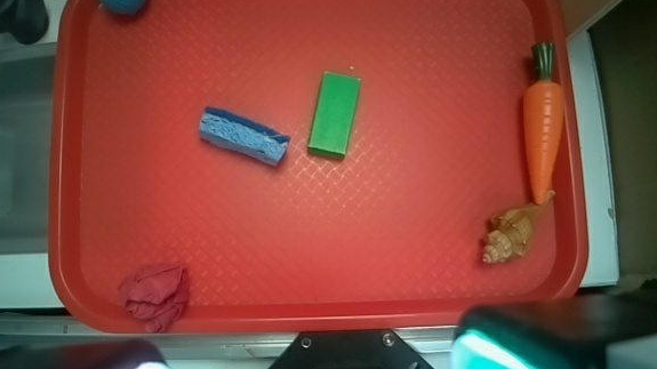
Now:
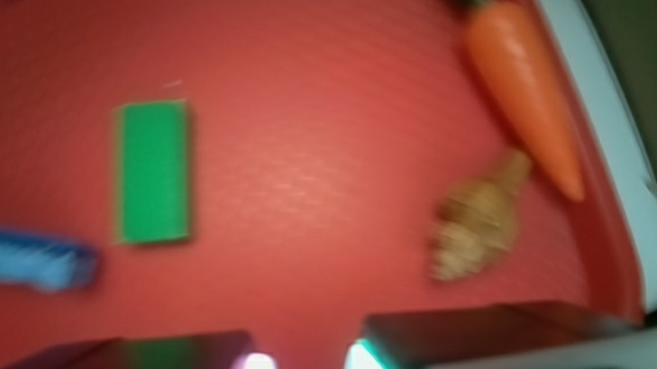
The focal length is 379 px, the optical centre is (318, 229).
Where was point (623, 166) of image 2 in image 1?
[597, 196]
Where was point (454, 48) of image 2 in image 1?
[517, 98]
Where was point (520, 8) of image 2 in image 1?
[560, 89]
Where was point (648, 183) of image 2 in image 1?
[610, 211]
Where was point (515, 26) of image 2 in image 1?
[555, 96]
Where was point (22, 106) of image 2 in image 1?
[260, 52]
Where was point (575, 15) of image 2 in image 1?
[596, 99]
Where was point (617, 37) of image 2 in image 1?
[617, 119]
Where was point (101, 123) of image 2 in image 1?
[306, 78]
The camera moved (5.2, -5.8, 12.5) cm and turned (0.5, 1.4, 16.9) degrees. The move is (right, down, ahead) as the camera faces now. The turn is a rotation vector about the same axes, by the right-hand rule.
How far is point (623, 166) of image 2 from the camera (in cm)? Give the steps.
In image 1: (597, 196)
Lens distortion: too large to triangulate
Depth ≈ 18.2 cm
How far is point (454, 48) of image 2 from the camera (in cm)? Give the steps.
In image 1: (517, 98)
Lens distortion: too large to triangulate
Depth ≈ 18.1 cm
